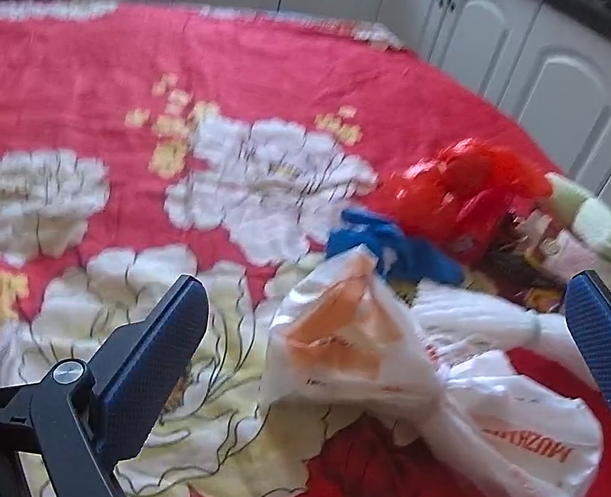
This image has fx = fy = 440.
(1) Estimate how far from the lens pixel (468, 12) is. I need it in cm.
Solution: approximately 109.3 centimeters
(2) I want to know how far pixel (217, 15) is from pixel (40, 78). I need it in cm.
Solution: approximately 30.7 centimeters
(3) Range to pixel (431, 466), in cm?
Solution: approximately 19.7 centimeters
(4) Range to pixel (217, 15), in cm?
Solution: approximately 57.5 centimeters
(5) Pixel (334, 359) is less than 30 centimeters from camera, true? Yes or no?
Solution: yes
